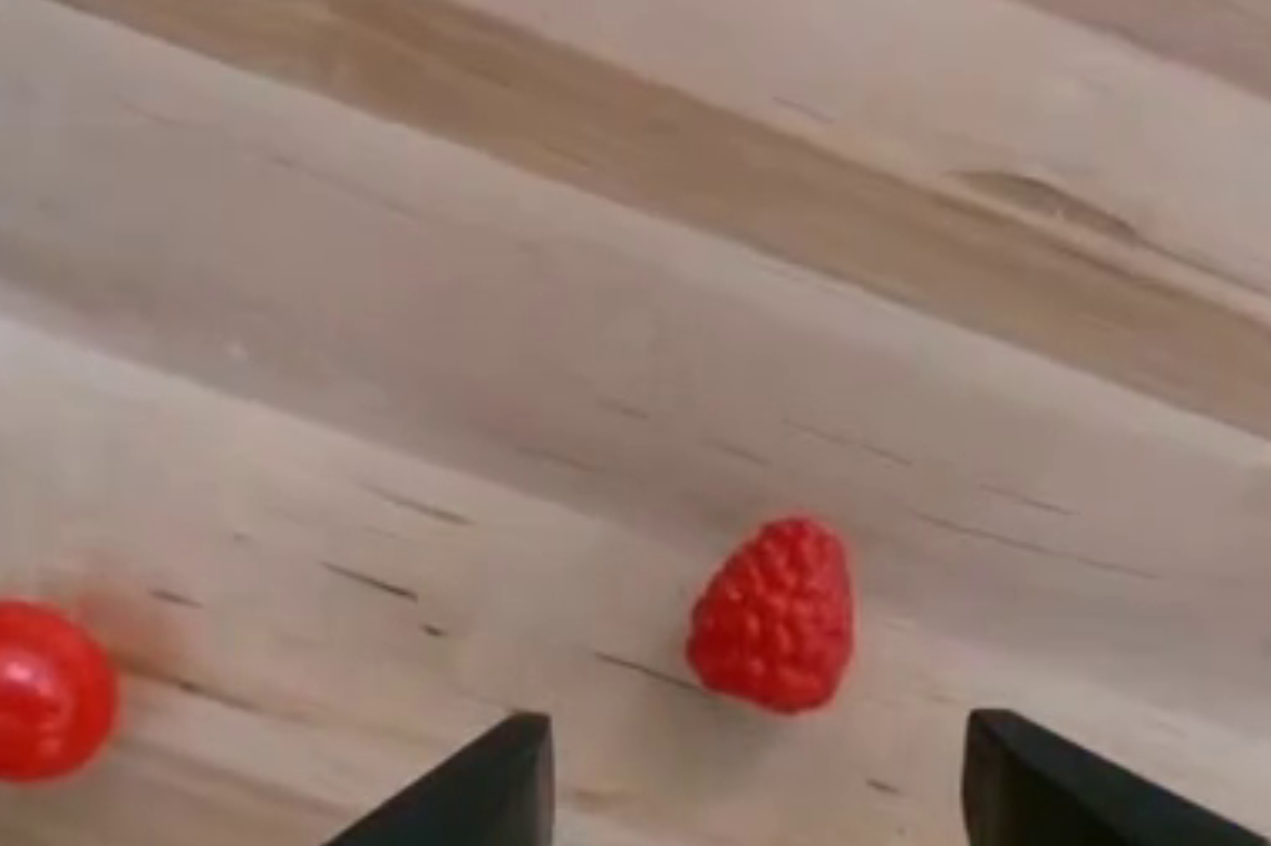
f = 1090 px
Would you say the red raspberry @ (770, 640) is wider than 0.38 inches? yes
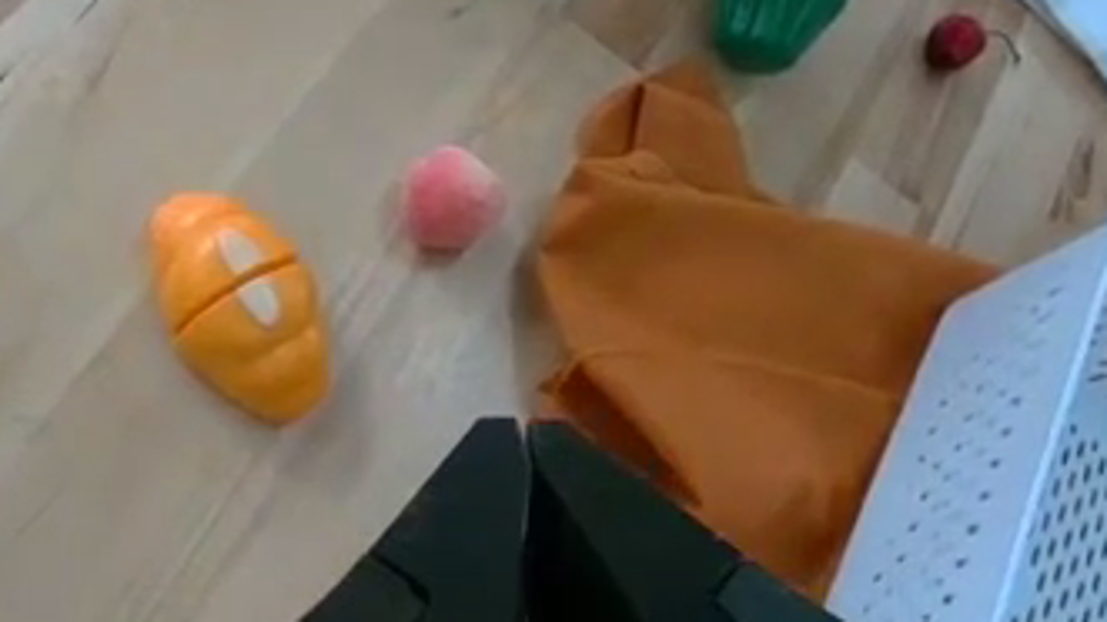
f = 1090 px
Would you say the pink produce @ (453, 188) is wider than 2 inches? no
